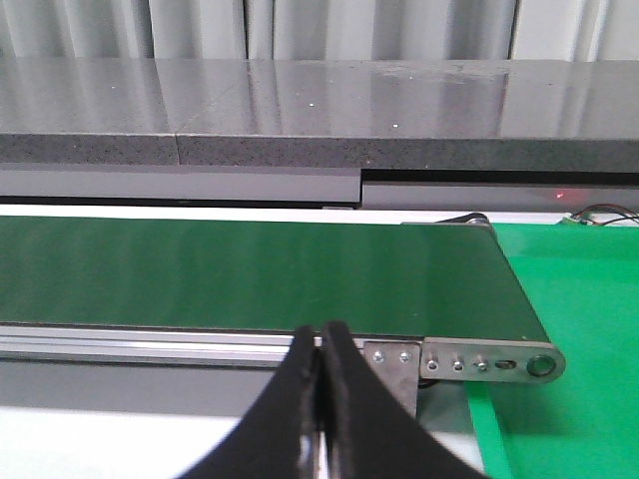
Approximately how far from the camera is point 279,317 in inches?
12.32

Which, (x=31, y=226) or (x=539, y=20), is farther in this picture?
(x=539, y=20)

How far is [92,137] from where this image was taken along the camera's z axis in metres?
0.59

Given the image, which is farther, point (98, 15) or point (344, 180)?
point (98, 15)

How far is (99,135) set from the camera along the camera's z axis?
0.59 meters

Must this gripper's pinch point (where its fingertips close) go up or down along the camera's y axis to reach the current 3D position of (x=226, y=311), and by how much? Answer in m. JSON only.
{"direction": "down", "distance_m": 0.022}

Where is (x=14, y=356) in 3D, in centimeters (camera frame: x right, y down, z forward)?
(-19.5, 8.3, 32.0)

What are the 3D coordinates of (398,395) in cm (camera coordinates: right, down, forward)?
(5.2, 10.5, 30.9)

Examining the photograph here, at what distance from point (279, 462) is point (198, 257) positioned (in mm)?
327

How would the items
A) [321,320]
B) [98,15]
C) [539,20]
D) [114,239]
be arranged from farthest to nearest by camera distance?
[98,15] → [539,20] → [114,239] → [321,320]

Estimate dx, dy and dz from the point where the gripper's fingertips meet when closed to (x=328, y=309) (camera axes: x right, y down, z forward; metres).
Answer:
(0.005, 0.021, 0.204)

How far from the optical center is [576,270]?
18.86 inches

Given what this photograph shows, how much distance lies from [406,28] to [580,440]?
3.183 feet

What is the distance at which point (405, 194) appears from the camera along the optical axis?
61.9cm

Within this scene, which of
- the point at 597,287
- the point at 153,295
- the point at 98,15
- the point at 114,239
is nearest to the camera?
the point at 153,295

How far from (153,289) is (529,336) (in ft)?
0.80

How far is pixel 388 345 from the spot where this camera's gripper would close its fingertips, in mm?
187

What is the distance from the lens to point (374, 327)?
303 millimetres

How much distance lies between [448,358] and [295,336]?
21.1 cm

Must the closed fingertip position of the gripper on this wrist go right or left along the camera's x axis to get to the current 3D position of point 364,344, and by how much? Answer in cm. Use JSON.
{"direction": "right", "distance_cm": 2.6}

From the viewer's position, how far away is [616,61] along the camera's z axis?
41.32 inches

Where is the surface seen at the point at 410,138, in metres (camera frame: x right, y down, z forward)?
(0.109, -0.104, 0.568)

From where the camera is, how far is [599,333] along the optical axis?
0.40 m

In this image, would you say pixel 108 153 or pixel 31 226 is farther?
pixel 108 153

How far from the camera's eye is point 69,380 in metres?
0.36

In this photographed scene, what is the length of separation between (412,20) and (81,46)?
0.74m

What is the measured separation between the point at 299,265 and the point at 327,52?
862 millimetres
